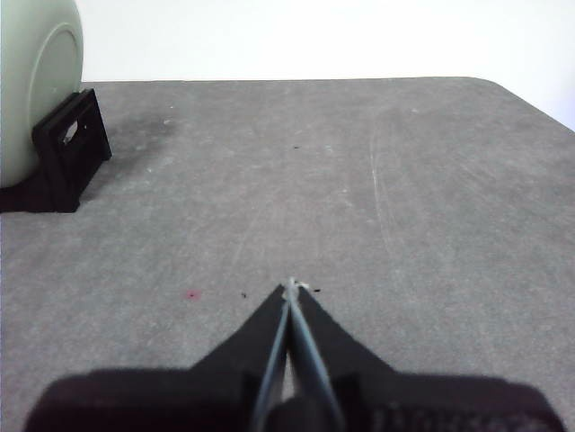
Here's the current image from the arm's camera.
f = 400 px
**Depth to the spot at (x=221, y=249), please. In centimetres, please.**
32.9cm, roughly.

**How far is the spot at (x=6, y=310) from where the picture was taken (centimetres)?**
Estimated at 27.3cm.

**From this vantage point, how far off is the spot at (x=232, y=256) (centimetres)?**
Looks like 32.2cm.

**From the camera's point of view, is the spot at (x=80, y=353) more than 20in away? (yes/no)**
No

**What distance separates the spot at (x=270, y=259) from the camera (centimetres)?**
Roughly 32.0cm.

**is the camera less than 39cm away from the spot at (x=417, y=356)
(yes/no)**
Yes

